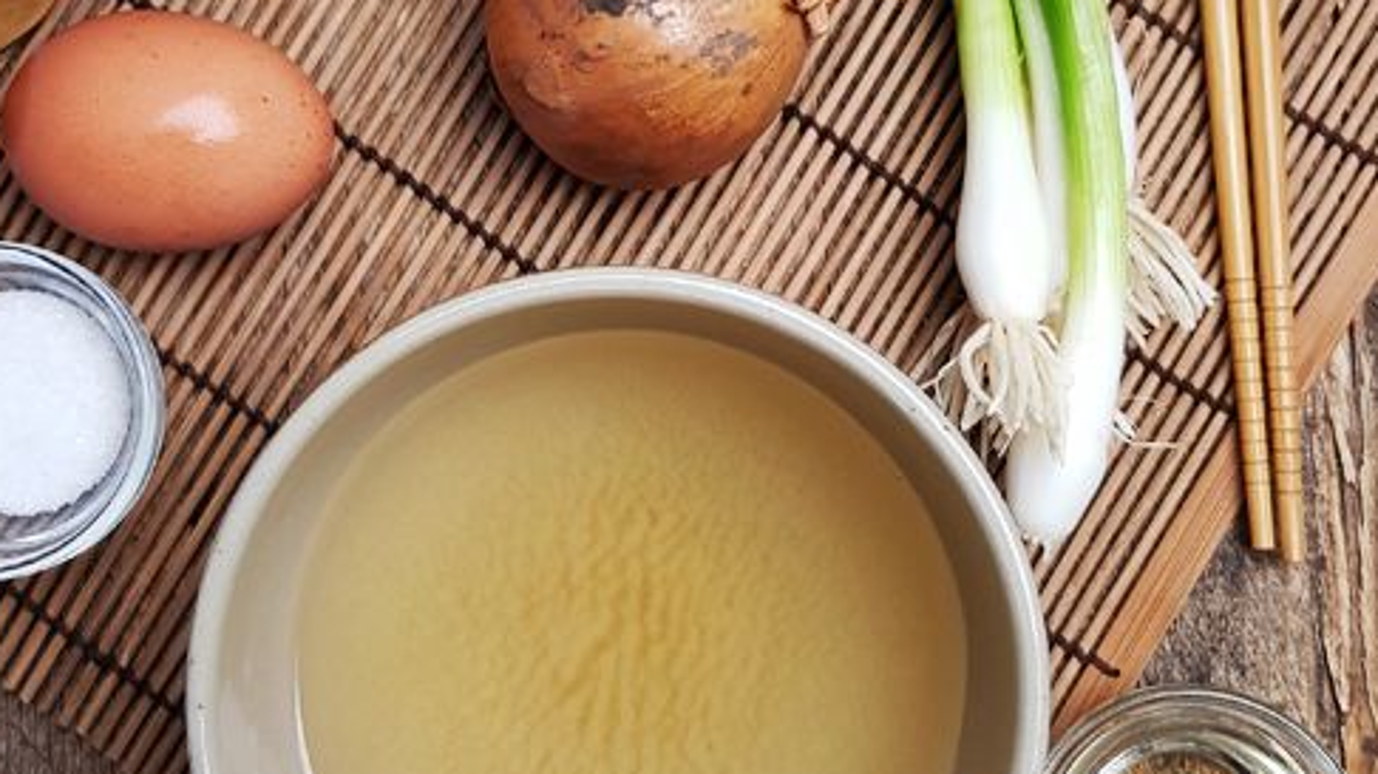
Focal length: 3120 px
the brown egg seen at (165, 131) aperture needed (centimetres): 4.0
depth at the brown egg seen at (165, 131) (centimetres): 53.4
the brown egg seen at (165, 131) size along longest axis (centimetres): 5.8
point-to-point distance the brown egg seen at (165, 131)–the yellow onion seen at (662, 18) (centimetres): 8.8
